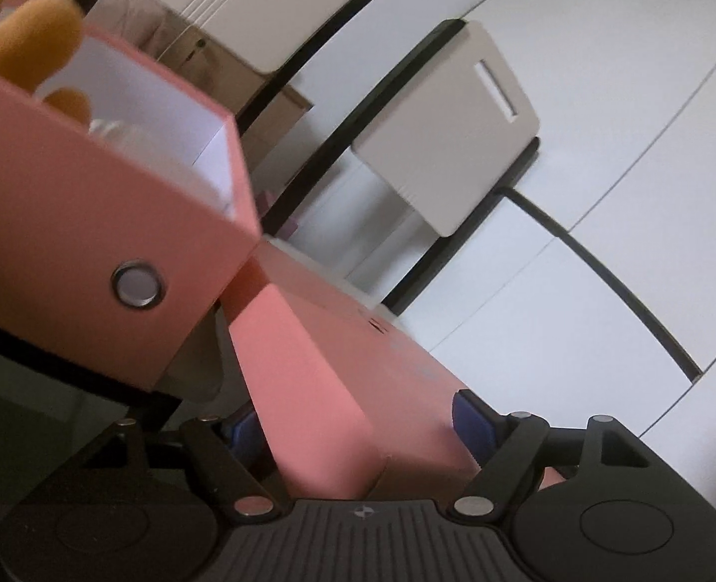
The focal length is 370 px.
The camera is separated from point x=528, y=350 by 22.2 in.
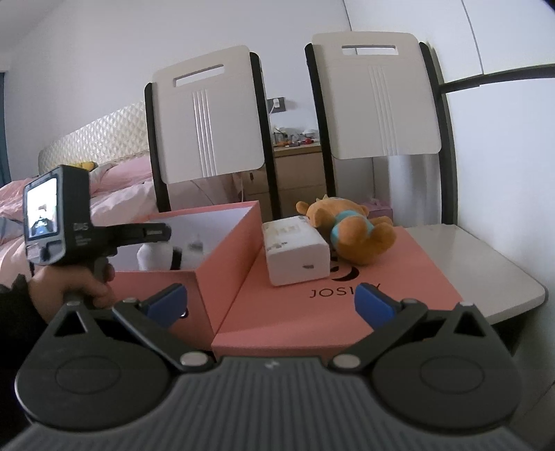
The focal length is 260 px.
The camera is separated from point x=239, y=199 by 50.3 in.
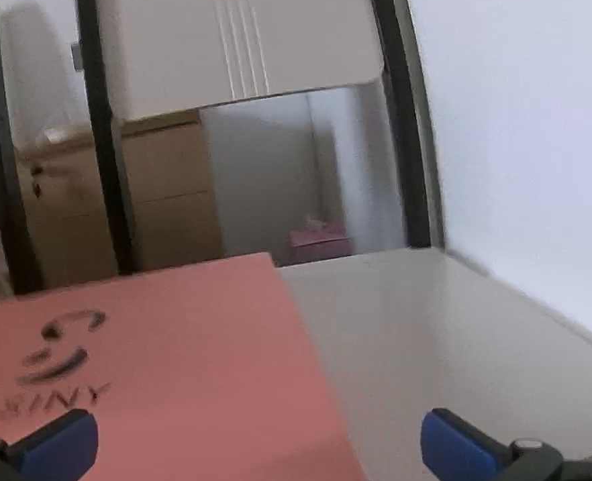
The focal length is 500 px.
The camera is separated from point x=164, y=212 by 39.0 in.
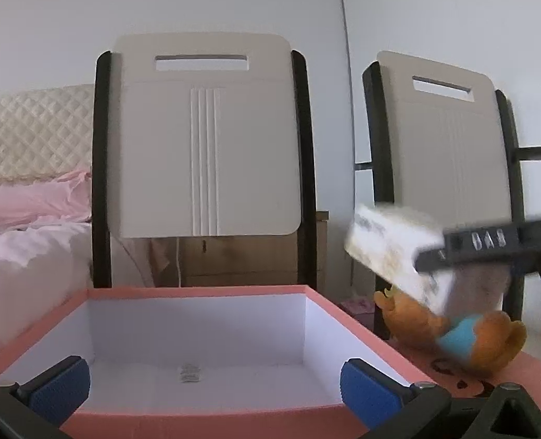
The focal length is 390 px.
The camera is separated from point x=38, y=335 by 11.9 in.
